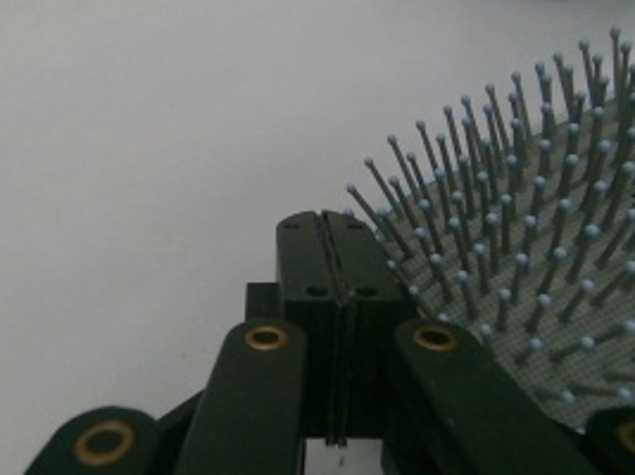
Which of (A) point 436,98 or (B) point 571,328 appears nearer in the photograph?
(B) point 571,328

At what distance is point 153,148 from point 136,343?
6.9cm

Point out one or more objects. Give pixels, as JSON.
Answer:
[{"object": "bristle field", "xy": [583, 226]}]

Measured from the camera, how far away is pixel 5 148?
177 millimetres

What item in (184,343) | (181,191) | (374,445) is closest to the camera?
(374,445)

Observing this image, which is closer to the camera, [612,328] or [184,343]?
[612,328]

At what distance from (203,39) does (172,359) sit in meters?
0.130

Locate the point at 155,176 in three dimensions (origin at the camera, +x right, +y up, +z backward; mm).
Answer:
(-52, 19, -161)

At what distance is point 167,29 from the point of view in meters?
0.203

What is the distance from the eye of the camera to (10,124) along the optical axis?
18.4cm

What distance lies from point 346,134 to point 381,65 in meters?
0.033

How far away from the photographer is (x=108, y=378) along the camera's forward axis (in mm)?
126

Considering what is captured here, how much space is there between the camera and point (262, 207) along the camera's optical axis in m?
0.150

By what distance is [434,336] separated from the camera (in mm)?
58

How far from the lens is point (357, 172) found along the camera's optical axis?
0.153m

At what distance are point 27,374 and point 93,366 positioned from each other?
19mm

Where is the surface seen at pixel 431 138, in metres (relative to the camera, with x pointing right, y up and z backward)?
(0.033, 0.029, -0.155)

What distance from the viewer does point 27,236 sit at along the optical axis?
0.504ft
